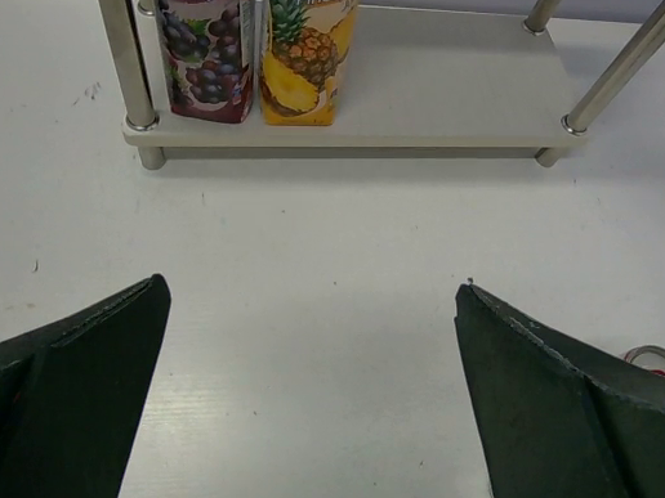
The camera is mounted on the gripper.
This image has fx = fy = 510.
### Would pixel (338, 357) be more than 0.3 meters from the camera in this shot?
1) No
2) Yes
2

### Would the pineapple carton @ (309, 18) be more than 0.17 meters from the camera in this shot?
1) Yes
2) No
1

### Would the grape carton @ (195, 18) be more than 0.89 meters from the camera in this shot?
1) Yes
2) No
2

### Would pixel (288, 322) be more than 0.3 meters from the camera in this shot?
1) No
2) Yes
2

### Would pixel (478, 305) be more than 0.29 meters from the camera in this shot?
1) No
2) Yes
1

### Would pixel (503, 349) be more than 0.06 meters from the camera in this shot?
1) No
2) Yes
2

